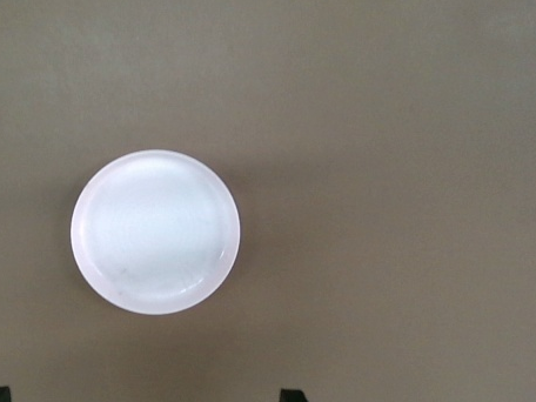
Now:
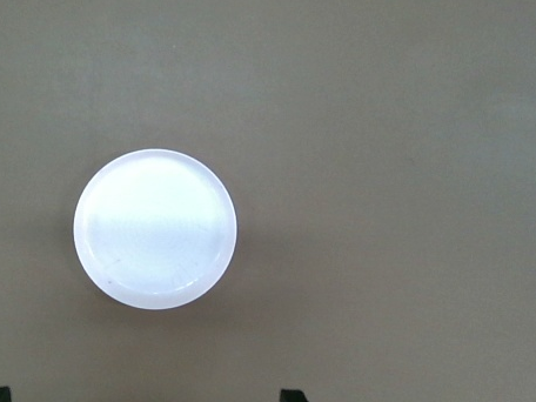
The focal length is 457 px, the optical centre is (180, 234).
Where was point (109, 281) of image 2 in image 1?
[120, 292]
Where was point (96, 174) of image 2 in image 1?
[84, 189]
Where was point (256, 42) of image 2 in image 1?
[225, 16]
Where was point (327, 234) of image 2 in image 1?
[334, 203]
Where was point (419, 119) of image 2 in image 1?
[413, 64]
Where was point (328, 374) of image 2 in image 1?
[357, 342]
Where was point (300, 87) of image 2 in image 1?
[280, 55]
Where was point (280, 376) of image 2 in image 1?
[309, 353]
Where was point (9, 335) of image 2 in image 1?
[32, 362]
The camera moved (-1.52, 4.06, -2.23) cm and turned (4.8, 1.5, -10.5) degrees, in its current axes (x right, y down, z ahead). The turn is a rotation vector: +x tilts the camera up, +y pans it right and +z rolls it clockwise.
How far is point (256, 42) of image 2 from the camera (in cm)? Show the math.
Match in image 1: (225, 16)
Lens distortion: small
Corrected for the turn = (225, 16) rotated by (-4.8, -1.5, 10.5) degrees = (246, 72)
Parallax in y = 72 - 42 = 30 px
Pixels from centre = 72 - 234 = -162 px
Depth = (focal length · move down - pixels from centre · move ahead) / parallax = (457 · 4.06 - (-162) · (-2.23)) / 30 = (1855.42 - 361.26) / 30 = 1494.16 / 30 = 49.8 cm
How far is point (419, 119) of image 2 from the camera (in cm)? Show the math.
Match in image 1: (413, 64)
Lens distortion: small
Corrected for the turn = (413, 64) rotated by (-4.8, -1.5, 10.5) degrees = (416, 150)
Parallax in y = 150 - 119 = 31 px
Pixels from centre = 150 - 234 = -84 px
Depth = (focal length · move down - pixels from centre · move ahead) / parallax = (457 · 4.06 - (-84) · (-2.23)) / 31 = (1855.42 - 187.32) / 31 = 1668.1 / 31 = 53.8 cm
